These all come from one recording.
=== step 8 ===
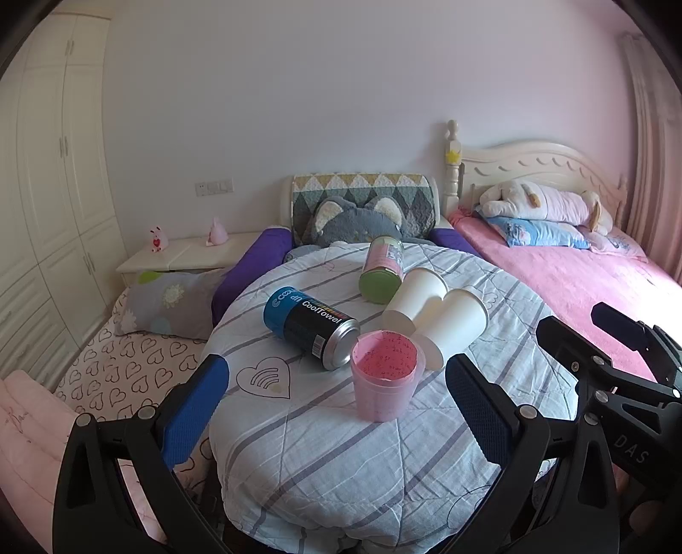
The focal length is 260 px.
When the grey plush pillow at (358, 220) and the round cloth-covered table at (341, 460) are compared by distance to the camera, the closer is the round cloth-covered table.
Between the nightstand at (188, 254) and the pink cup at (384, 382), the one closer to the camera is the pink cup.
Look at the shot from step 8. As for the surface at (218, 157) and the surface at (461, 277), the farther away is the surface at (218, 157).
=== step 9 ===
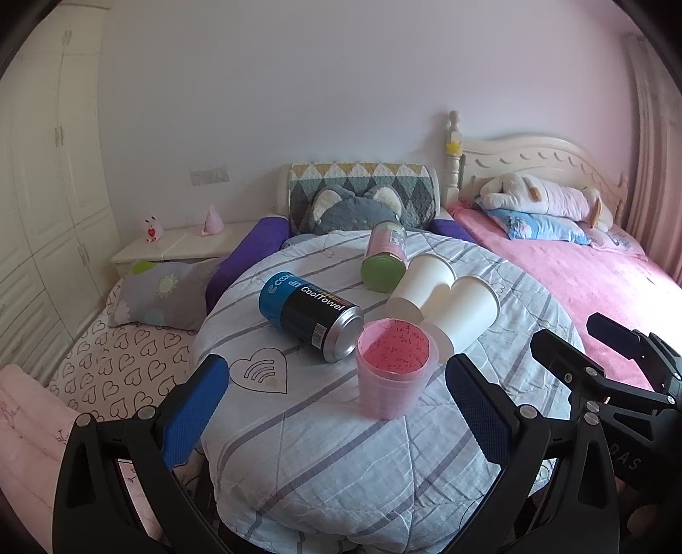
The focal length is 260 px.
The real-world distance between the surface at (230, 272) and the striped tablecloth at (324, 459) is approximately 0.659 m.
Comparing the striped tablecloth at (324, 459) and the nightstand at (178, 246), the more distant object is the nightstand.
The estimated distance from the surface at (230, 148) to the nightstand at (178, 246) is 0.598 m.
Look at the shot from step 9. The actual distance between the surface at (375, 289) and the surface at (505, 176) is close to 1.197 m.
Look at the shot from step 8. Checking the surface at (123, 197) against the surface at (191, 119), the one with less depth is the surface at (191, 119).
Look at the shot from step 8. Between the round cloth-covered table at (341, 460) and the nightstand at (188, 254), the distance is 1.391 m.
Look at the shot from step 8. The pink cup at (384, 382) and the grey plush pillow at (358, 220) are 0.915 m apart.
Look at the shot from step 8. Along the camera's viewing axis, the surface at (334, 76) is 1.023 m out.
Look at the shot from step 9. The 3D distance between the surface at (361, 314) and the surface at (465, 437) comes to 0.161 m.
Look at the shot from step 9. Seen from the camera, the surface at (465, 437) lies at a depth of 0.179 m.
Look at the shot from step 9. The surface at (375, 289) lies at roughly 0.386 m from the camera.
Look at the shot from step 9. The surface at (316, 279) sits 0.418 m from the camera.
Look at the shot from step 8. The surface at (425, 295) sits 0.323 m from the camera.
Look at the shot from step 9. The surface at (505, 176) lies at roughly 1.066 m from the camera.
